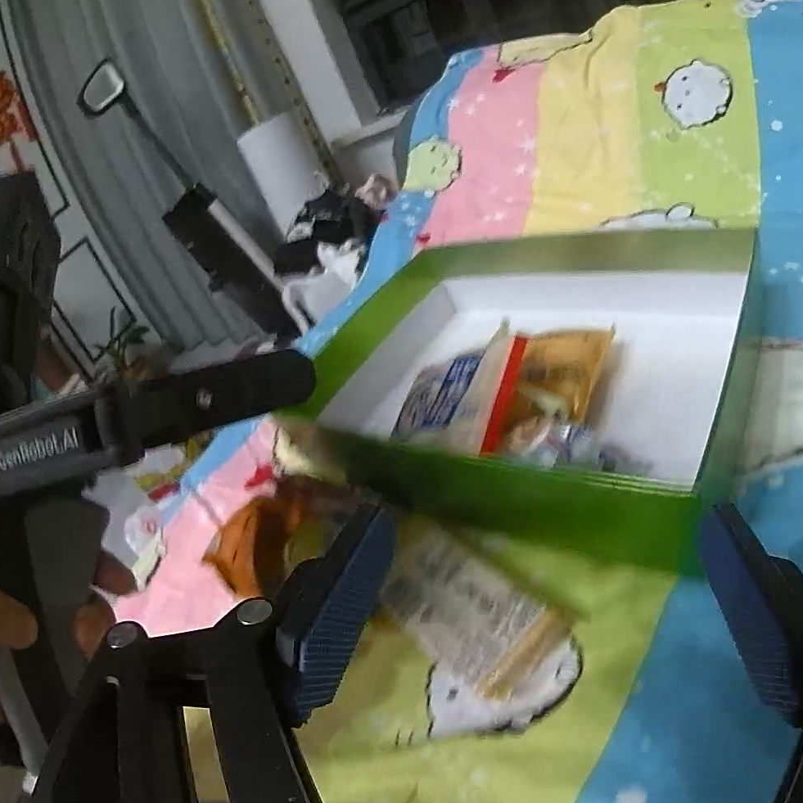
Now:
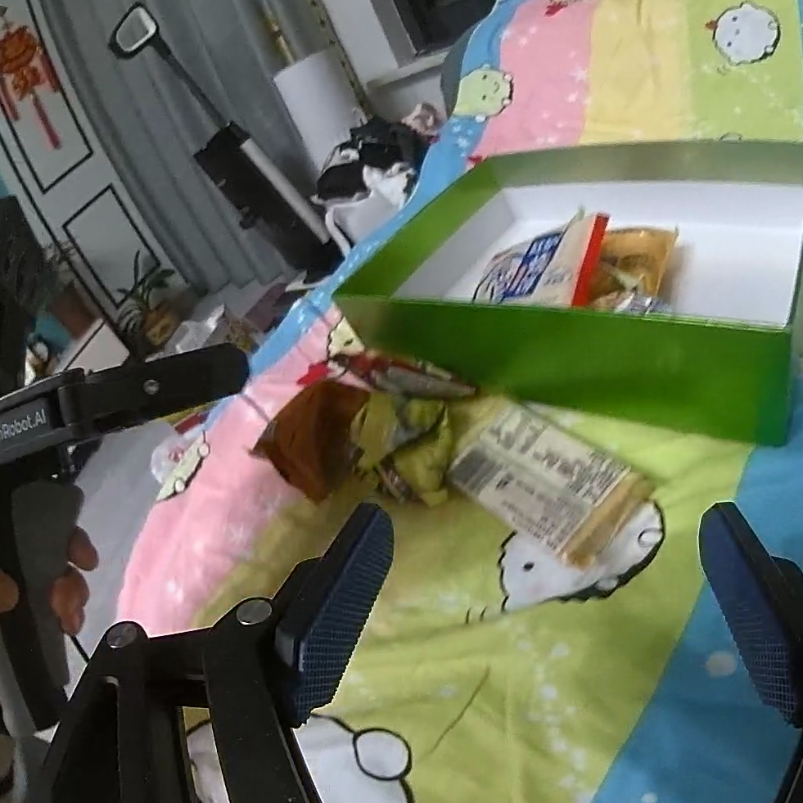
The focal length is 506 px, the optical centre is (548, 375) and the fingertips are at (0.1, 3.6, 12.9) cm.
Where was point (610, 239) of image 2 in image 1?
[538, 349]
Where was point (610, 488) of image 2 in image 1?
[525, 628]
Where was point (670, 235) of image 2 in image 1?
[606, 335]
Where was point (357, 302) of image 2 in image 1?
[288, 422]
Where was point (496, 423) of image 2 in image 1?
[422, 550]
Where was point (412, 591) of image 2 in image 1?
[348, 710]
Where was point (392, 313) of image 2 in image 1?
[316, 438]
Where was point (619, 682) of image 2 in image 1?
out of view
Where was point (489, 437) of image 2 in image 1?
[415, 565]
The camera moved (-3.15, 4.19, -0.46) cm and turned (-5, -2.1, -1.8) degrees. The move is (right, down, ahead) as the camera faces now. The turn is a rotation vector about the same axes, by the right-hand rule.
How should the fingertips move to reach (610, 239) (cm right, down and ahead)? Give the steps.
Match in image 1: (538, 349)
Lens distortion: too large to triangulate
Depth by eye ≈ 31.7 cm
Right of the camera ≈ 4.0 cm
Down from the camera ≈ -8.8 cm
From the fingertips = (right, down, depth) − fingertips = (4.0, -8.8, 31.7) − (0.1, 3.6, 12.9) = (3.9, -12.4, 18.8) cm
Is that point where the fingertips would close? no
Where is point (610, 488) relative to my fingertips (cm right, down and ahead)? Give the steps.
Match in image 1: (525, 628)
Lens distortion: too large to triangulate
Depth by eye ≈ 21.0 cm
Right of the camera = (x − centre x) × depth ÷ focal length = (610 − 548) × 21.0 ÷ 506 = 2.6 cm
Down from the camera = (y − centre y) × depth ÷ focal length = (488 − 375) × 21.0 ÷ 506 = 4.7 cm
From the fingertips = (right, down, depth) − fingertips = (2.6, 4.7, 21.0) − (0.1, 3.6, 12.9) = (2.5, 1.1, 8.1) cm
Is that point where the fingertips would close? no
